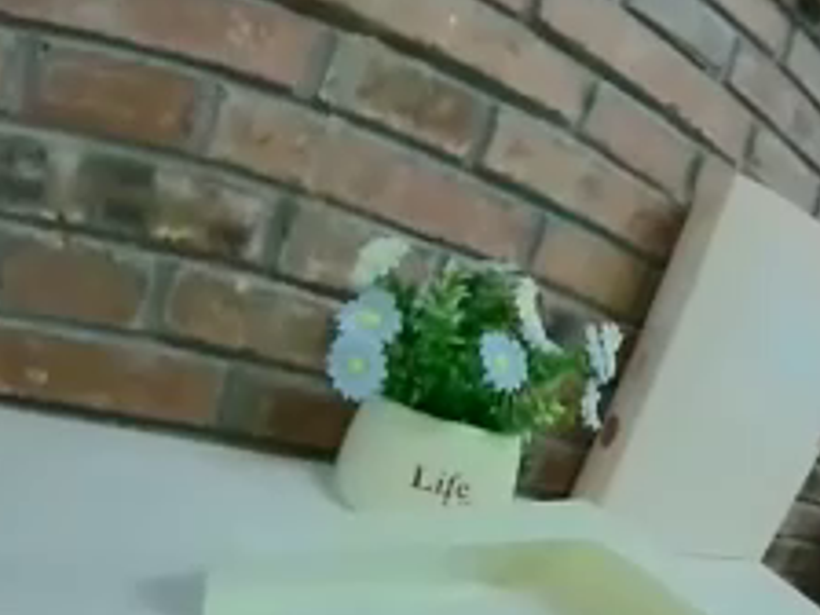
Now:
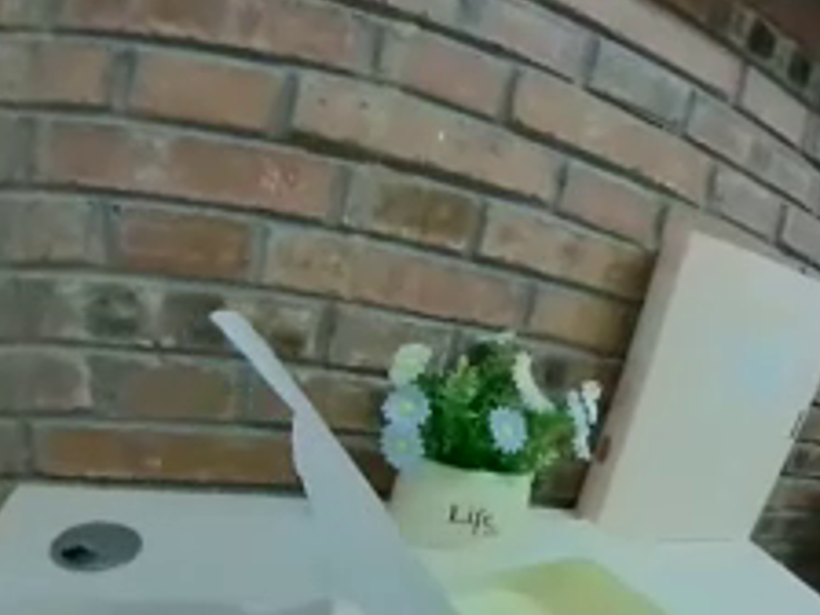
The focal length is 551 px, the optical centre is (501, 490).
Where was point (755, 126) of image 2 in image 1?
[799, 92]
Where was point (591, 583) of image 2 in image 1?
[598, 569]
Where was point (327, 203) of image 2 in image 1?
[302, 70]
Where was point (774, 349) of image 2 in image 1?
[816, 327]
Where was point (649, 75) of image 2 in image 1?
[693, 9]
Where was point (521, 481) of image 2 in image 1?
[511, 444]
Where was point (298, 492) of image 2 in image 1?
[217, 437]
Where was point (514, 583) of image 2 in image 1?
[493, 568]
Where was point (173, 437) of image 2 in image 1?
[68, 346]
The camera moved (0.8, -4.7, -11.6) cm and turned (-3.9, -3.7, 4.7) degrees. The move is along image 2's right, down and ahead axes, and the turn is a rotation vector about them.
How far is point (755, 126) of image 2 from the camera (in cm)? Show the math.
Same point in image 1: (799, 92)
Lens distortion: too large to triangulate
Depth: about 50.3 cm
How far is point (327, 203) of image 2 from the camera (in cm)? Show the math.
Same point in image 1: (302, 70)
Lens distortion: too large to triangulate
Depth: about 39.4 cm
